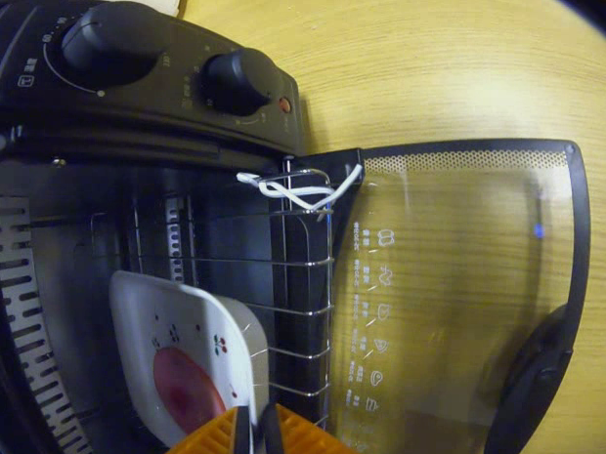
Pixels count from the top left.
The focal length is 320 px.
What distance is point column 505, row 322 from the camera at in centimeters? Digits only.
14.9
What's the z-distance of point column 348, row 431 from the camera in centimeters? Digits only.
19.4
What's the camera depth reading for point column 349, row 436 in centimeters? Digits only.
19.3
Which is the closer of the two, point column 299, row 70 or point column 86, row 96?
point column 86, row 96
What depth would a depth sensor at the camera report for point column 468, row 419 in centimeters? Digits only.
15.2
